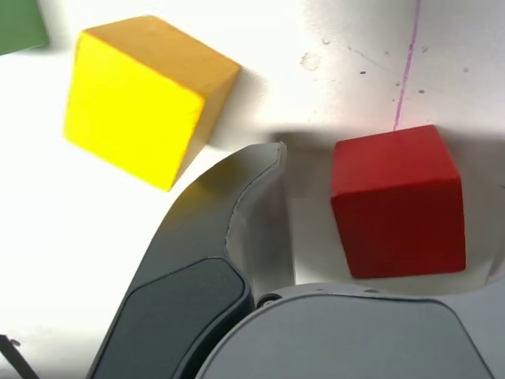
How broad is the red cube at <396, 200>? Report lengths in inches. Approximately 1.5 in.
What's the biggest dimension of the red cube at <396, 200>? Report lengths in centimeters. Approximately 5.5 cm.
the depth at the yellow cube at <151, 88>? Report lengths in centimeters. Approximately 10.3 cm.
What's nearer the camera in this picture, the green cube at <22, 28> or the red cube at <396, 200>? The red cube.
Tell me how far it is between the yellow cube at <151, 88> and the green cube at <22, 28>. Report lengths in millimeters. Approximately 73 mm.
